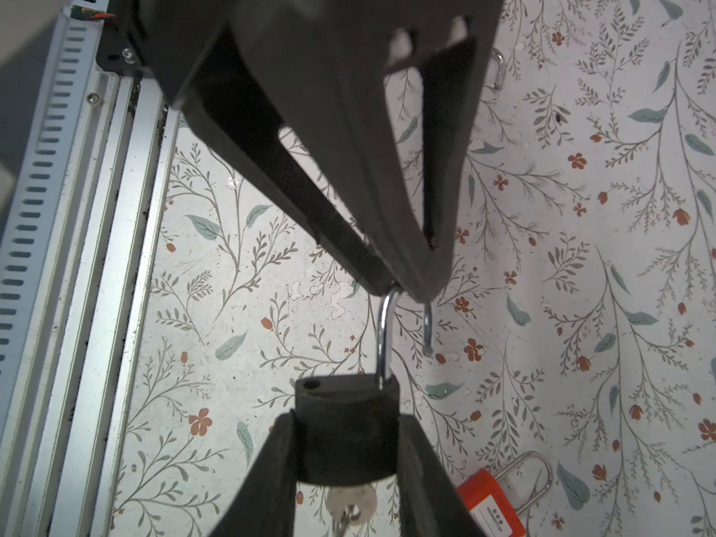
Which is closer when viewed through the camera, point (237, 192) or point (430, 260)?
point (430, 260)

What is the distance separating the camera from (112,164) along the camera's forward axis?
10.31 inches

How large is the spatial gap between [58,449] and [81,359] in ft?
0.206

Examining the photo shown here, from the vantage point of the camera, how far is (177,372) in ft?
0.792

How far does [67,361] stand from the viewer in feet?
0.776

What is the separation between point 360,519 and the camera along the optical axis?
0.105 meters

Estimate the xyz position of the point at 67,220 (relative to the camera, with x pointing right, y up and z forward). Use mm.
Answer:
(-253, 39, 251)

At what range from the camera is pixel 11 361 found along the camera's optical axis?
23.2 centimetres

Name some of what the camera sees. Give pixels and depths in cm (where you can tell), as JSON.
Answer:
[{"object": "aluminium rail", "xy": [107, 232], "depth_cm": 25.7}, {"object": "orange padlock", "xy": [489, 502], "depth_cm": 22.3}, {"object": "chrome shackle", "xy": [383, 334]}, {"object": "silver key", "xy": [351, 505]}, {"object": "black padlock", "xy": [347, 446], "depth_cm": 8.9}]

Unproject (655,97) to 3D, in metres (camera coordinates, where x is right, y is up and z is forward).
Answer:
(0.298, 0.161, 0.307)

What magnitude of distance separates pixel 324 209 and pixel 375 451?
71 millimetres

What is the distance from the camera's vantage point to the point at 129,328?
0.244 m

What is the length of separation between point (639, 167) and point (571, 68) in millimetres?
113

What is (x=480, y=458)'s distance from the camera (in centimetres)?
24.6

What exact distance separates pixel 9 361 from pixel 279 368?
0.214 metres

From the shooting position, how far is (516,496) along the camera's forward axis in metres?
0.244

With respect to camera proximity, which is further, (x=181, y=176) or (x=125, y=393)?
(x=181, y=176)
